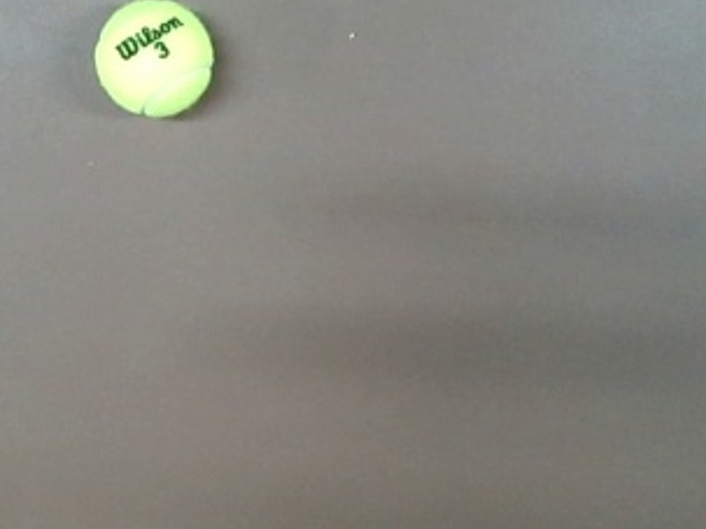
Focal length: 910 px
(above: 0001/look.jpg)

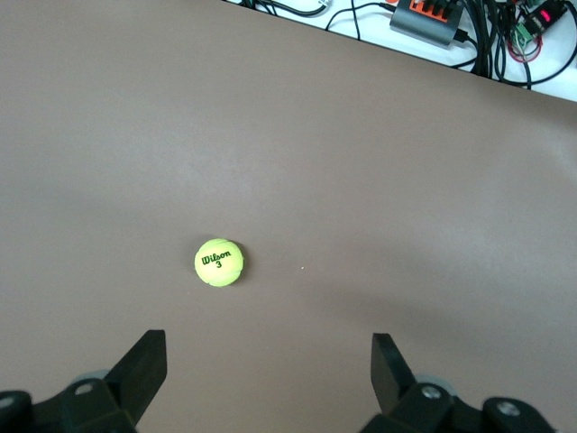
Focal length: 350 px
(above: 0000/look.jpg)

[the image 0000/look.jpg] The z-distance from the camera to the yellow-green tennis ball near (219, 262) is 48.5 cm.
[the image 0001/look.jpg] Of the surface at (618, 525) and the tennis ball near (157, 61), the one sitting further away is the surface at (618, 525).
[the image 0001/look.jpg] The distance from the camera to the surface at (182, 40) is 50.3 cm.
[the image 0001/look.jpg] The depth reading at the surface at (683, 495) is 66.4 cm.
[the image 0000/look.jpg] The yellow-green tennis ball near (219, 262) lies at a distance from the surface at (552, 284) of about 49.9 cm.
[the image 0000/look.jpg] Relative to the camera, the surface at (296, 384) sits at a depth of 54.7 cm.
